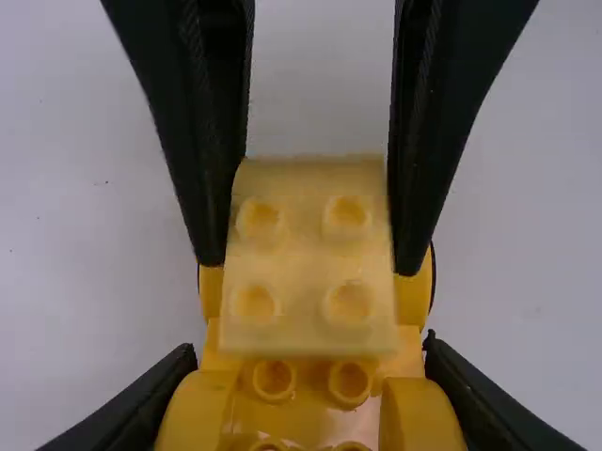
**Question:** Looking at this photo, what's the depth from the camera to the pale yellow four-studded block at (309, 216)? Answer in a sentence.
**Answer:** The z-distance from the camera to the pale yellow four-studded block at (309, 216) is 8.0 cm.

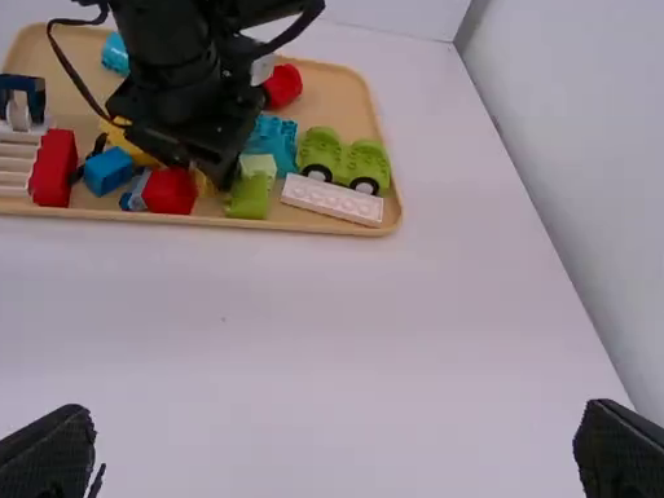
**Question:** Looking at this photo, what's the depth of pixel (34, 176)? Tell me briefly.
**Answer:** The z-distance from the camera to pixel (34, 176) is 38.7 cm.

